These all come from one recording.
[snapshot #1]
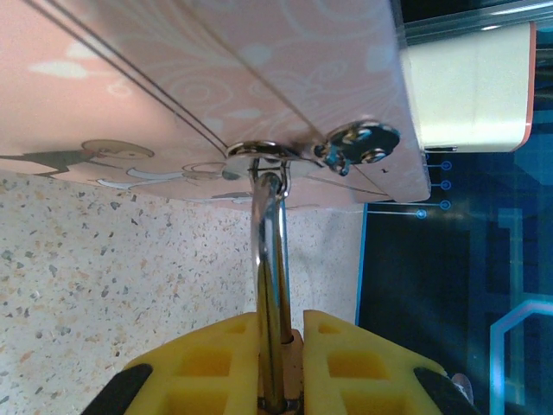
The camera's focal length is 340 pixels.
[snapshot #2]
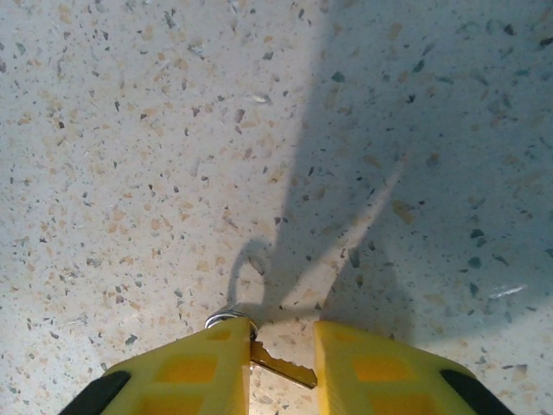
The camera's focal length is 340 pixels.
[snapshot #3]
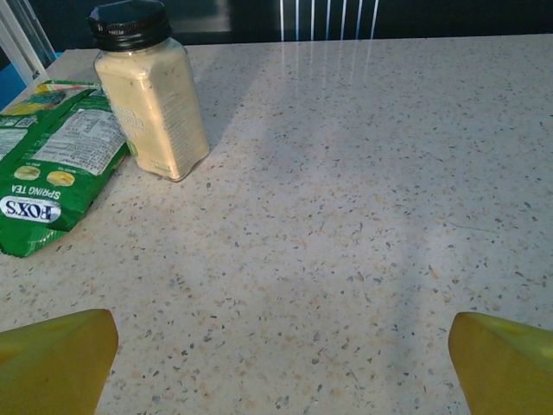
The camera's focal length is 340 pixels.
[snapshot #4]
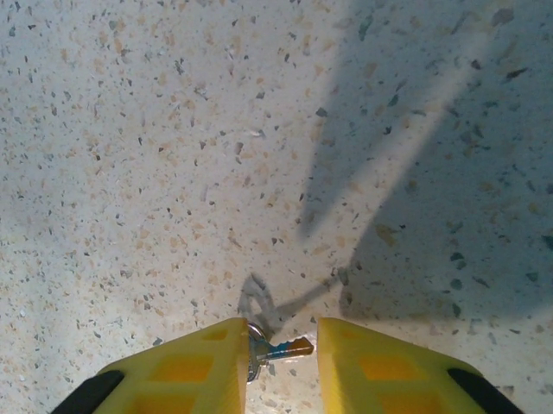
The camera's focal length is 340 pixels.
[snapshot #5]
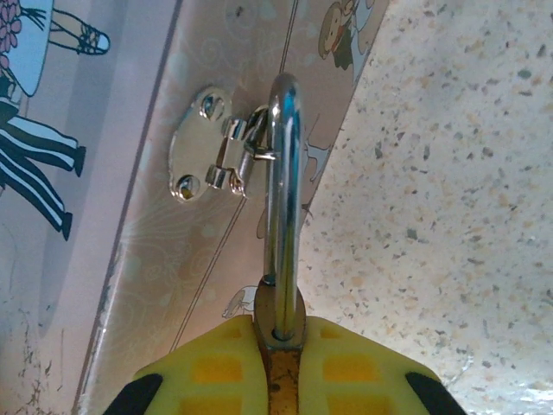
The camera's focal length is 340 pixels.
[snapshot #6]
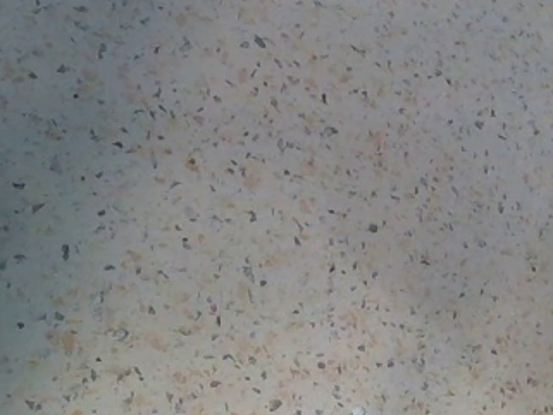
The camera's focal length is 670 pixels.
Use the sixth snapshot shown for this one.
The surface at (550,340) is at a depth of twenty-six centimetres.
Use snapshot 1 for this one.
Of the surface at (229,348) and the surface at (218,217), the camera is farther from the surface at (218,217).
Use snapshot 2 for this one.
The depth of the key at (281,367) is ten centimetres.
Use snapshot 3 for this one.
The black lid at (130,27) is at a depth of seventeen centimetres.
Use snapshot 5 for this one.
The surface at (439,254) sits eleven centimetres from the camera.
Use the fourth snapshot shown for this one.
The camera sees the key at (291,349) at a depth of ten centimetres.
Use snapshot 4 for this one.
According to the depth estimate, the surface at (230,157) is ten centimetres from the camera.
